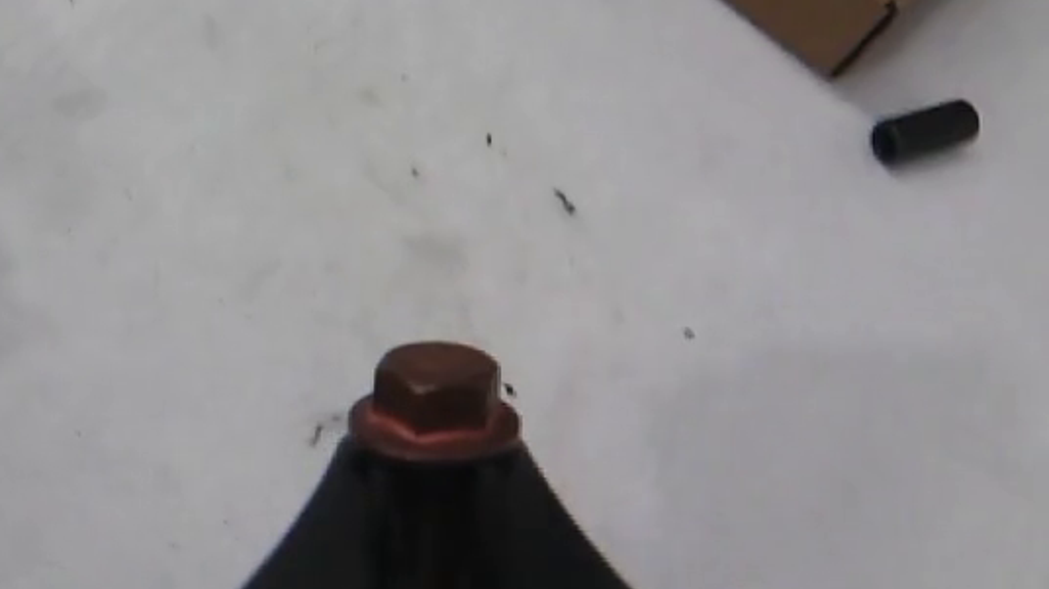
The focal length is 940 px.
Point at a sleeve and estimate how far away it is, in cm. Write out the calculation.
Pixel: (928, 130)
Edge pixels: (871, 148), (980, 118)
Apparent size = sqrt((980 - 871)^2 + (148 - 118)^2) = 113 px
Real size: about 4.2 cm
Distance from the camera = focal length * real size / apparent size = 940 * 4.2 / 113 = 34.9 cm
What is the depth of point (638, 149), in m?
0.36
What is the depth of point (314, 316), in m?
0.33
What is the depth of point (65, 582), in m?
0.29
